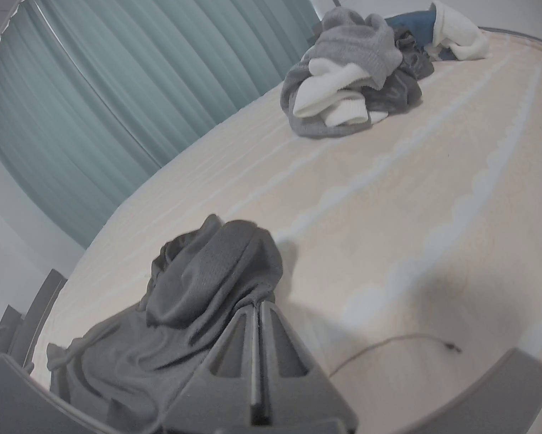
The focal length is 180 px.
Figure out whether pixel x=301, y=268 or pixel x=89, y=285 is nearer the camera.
That's pixel x=301, y=268.

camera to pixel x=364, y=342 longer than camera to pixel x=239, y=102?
no

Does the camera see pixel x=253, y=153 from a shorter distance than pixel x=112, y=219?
yes

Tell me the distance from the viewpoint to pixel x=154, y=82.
Its depth is about 971 mm.

